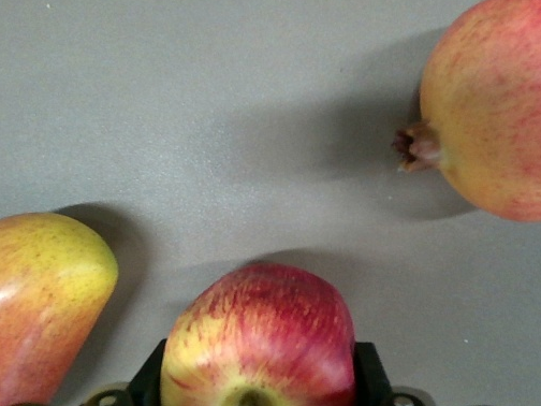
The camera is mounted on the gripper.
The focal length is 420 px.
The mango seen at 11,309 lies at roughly 0.140 metres from the camera.
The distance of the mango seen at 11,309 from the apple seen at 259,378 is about 0.087 metres.
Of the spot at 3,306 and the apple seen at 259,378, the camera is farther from the spot at 3,306.
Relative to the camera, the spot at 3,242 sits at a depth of 0.146 metres.
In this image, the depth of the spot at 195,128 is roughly 0.177 metres.
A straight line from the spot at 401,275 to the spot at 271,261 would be 0.056 metres long.
